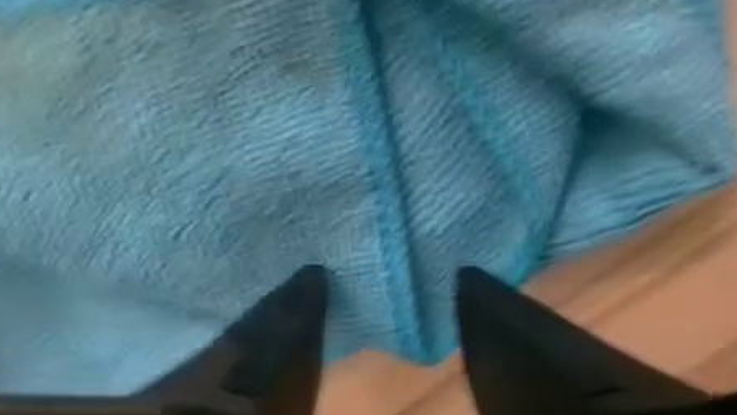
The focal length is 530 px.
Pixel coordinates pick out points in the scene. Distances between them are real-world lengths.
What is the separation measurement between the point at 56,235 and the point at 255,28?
0.206 ft

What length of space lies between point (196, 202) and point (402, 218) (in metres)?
0.04

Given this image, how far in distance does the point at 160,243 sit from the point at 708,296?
0.11 metres

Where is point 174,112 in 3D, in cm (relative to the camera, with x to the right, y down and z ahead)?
(-3.9, -1.9, 10.4)

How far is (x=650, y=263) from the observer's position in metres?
0.11

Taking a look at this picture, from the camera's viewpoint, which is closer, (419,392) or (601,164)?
(601,164)

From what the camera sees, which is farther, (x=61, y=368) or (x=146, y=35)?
(x=61, y=368)

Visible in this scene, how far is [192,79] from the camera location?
0.333 ft

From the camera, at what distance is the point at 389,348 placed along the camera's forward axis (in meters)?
0.12

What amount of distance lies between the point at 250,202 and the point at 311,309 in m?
0.03

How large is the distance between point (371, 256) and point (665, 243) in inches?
2.26

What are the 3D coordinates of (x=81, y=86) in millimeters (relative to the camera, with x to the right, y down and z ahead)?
(-57, -24, 103)

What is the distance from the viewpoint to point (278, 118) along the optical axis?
0.337ft

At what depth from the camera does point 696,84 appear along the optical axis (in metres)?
0.09

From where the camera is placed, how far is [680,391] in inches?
2.45

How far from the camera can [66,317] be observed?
0.13m

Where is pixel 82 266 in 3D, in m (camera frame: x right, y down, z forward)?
(-0.064, 0.013, 0.115)

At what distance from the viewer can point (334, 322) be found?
0.389 feet

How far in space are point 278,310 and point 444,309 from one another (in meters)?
0.04

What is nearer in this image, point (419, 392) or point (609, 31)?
point (609, 31)

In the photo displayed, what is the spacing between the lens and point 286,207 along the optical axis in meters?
0.11
